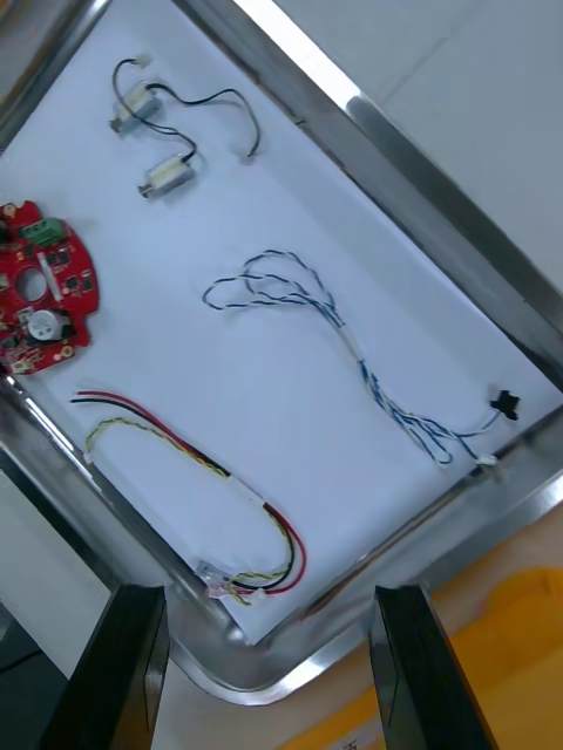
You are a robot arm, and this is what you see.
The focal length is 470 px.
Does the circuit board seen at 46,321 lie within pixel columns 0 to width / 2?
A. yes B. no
A. yes
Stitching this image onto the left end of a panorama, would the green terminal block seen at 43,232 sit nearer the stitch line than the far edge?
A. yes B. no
B. no
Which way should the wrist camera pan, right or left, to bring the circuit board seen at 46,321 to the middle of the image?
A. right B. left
B. left
